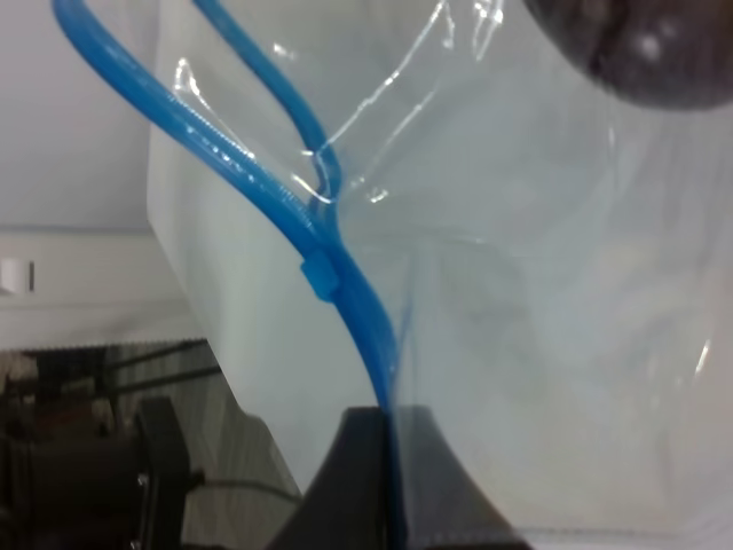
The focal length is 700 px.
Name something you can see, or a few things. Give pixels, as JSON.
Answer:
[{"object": "blue zipper strip", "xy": [265, 172]}]

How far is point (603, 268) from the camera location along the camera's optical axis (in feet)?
0.782

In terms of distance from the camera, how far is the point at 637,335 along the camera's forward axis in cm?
22.7

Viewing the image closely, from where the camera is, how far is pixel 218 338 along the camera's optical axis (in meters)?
0.558

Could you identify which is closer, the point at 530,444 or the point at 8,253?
the point at 530,444

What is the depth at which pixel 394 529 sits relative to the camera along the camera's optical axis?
101 millimetres

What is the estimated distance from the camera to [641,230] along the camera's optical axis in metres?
0.226

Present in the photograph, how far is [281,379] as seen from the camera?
454 millimetres

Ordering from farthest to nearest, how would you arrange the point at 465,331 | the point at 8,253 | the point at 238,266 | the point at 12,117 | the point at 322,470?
the point at 8,253, the point at 12,117, the point at 238,266, the point at 465,331, the point at 322,470

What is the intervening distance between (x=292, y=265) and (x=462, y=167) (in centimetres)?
16.1

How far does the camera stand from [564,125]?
254 mm

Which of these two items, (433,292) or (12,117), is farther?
(12,117)

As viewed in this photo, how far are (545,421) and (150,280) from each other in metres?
1.164

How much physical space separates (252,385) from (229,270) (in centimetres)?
9.0

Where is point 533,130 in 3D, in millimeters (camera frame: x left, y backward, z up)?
(-63, -267, 56)

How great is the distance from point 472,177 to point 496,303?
0.055 meters

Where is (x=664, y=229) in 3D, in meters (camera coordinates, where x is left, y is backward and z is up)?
(-0.092, -0.219, 0.015)

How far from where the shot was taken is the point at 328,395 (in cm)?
39.7
